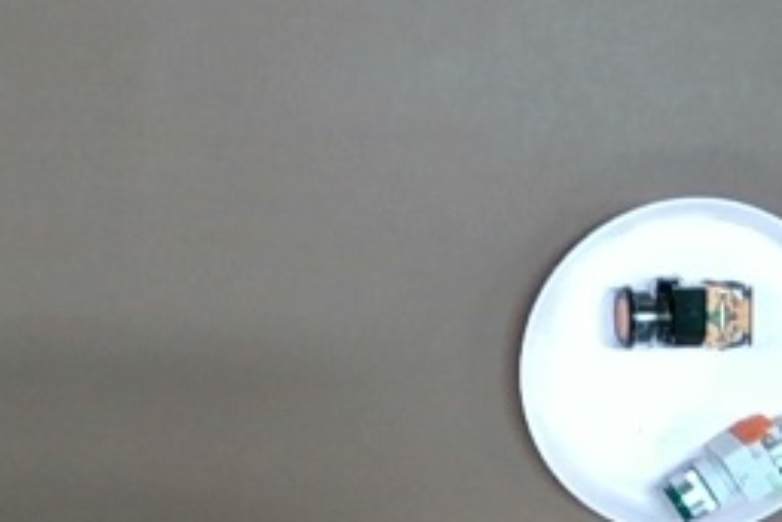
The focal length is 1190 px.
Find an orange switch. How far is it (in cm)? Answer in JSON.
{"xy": [679, 312], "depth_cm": 62.3}
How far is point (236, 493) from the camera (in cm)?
66.6
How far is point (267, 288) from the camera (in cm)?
64.9
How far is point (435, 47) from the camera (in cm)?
62.9
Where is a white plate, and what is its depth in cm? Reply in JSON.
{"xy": [566, 438], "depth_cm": 65.1}
